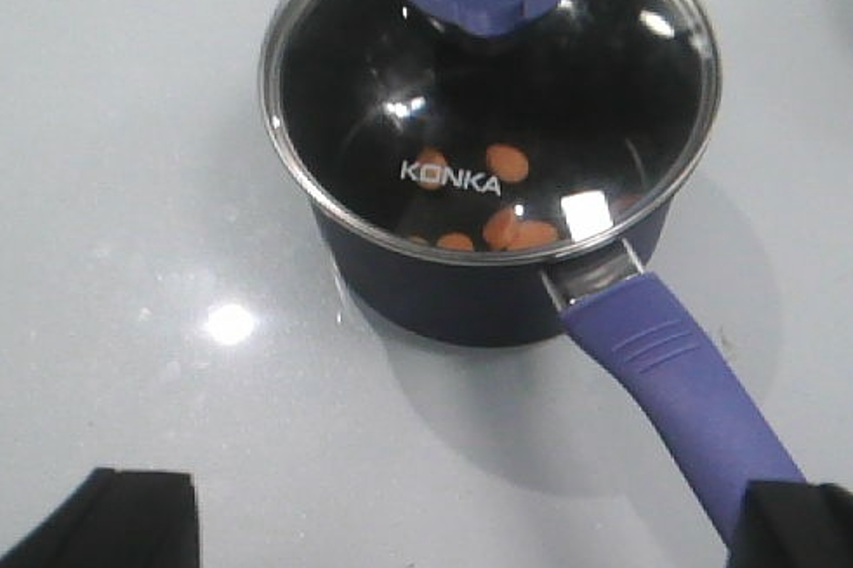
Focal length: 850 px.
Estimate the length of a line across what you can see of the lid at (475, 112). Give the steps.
Physical size ≈ 16.4 cm
Endpoints: (266, 112), (713, 112)
Apparent size = 713 − 266 = 447 px
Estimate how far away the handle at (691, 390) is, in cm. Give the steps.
Physical size ≈ 2.9 cm
Endpoints: (651, 421), (726, 364)
Apparent size = √((726 − 651)² + (421 − 364)²) = 94 px
Depth = focal length × physical size ÷ apparent size = 850 × 2.9 ÷ 94 = 26.2 cm
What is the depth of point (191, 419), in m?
0.364
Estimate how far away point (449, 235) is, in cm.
34.6
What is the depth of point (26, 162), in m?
0.425
